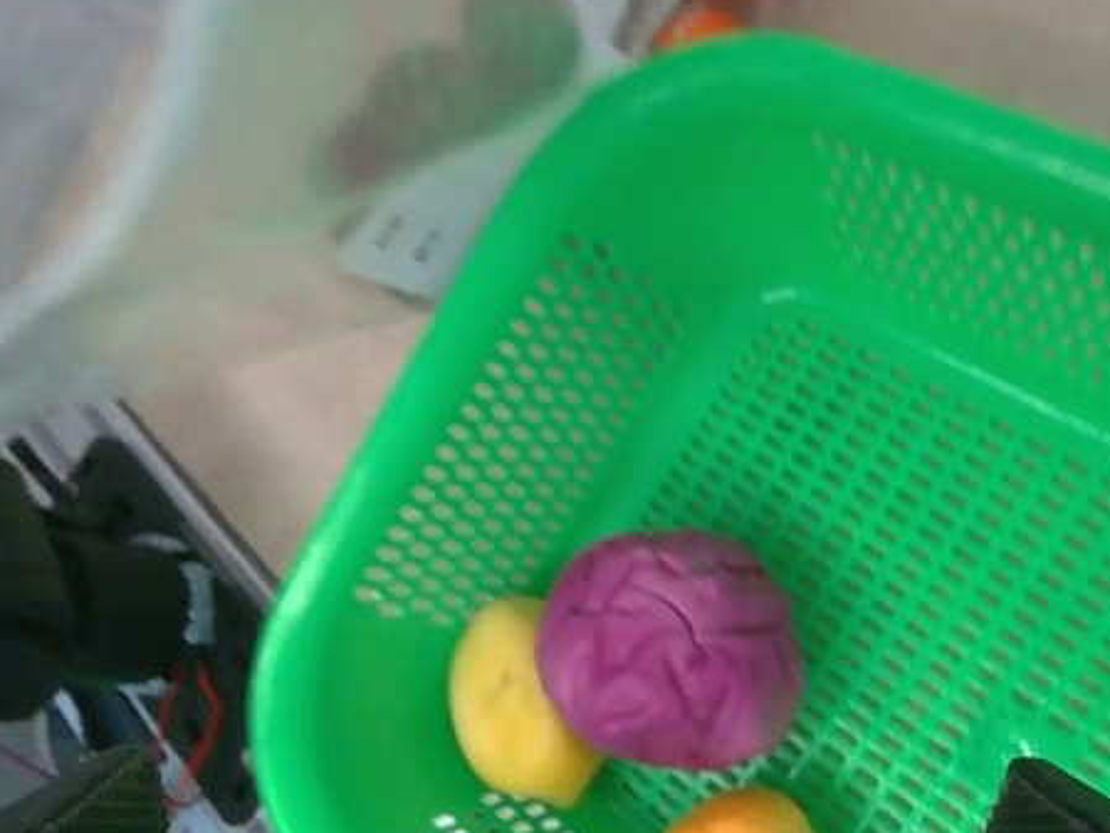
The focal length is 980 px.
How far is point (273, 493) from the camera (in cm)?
43.2
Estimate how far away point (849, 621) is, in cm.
30.7
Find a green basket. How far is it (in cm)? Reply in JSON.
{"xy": [1014, 389], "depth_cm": 29.4}
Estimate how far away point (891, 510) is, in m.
0.308
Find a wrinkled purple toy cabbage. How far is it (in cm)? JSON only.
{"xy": [668, 661], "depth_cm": 26.0}
